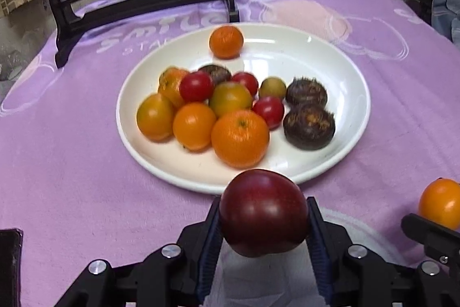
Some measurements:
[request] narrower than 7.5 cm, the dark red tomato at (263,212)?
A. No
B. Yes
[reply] B
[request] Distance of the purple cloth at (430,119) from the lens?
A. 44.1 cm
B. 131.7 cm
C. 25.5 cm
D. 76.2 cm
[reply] C
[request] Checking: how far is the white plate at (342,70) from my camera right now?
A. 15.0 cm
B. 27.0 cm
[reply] B
